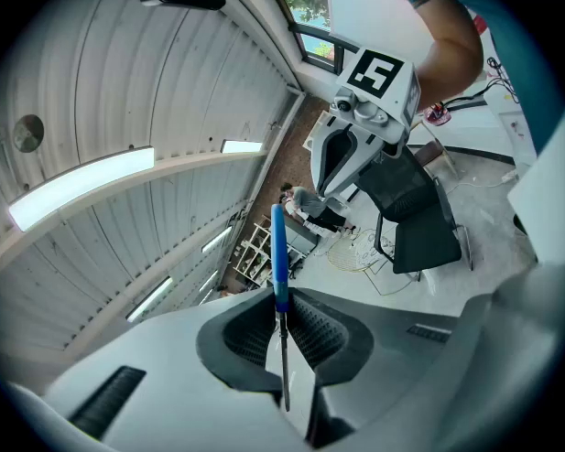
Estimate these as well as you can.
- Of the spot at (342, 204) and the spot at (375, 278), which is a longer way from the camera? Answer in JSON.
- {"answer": "spot at (342, 204)"}
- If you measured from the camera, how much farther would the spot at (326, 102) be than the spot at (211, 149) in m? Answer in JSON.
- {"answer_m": 0.85}
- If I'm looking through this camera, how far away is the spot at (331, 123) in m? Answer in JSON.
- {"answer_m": 0.16}
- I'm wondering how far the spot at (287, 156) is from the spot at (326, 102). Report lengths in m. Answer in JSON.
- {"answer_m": 1.90}
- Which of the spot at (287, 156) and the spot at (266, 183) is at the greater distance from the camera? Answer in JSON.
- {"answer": "spot at (266, 183)"}
